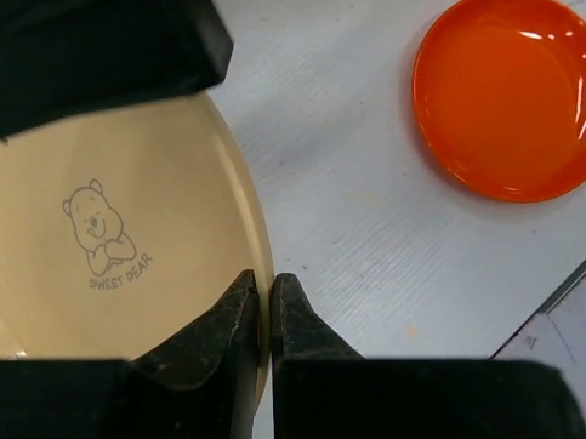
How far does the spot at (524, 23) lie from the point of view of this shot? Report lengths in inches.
13.4 inches
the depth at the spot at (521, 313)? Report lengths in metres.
0.331 metres
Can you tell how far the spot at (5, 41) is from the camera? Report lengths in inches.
4.3 inches
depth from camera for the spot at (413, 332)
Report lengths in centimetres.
32.1 centimetres
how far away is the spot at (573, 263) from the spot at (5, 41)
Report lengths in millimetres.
359 millimetres
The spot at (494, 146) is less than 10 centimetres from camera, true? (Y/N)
N
